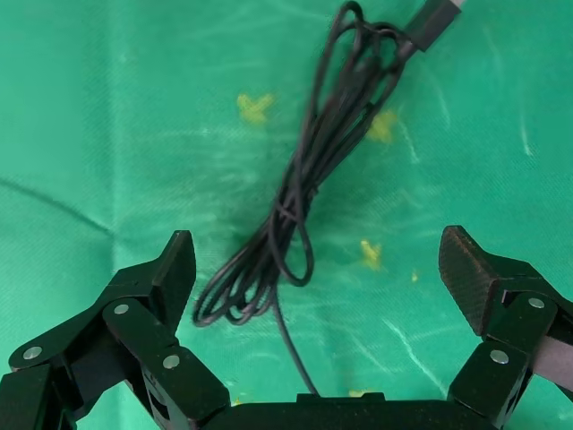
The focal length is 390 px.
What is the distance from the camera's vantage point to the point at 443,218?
185 millimetres

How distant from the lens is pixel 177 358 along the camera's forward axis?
0.081m

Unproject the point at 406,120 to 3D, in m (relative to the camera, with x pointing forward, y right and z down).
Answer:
(0.172, 0.053, -0.042)

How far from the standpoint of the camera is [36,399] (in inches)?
2.91

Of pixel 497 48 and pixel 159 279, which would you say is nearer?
pixel 159 279

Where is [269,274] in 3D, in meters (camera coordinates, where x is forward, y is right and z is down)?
(0.172, -0.008, 0.026)

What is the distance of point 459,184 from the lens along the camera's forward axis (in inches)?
7.17

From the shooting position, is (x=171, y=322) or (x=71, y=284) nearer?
(x=171, y=322)

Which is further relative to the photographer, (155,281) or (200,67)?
(200,67)

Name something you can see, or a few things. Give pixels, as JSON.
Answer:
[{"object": "cord", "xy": [303, 207]}]

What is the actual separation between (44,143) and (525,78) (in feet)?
0.681

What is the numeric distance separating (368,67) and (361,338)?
0.412 ft

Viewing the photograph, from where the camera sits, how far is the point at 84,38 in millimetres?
146

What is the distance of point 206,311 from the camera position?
173 mm

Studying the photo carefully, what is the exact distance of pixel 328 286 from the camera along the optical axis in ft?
0.602

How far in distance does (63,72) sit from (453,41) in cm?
15.9

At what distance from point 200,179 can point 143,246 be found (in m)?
0.037

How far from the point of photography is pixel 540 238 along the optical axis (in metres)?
0.195
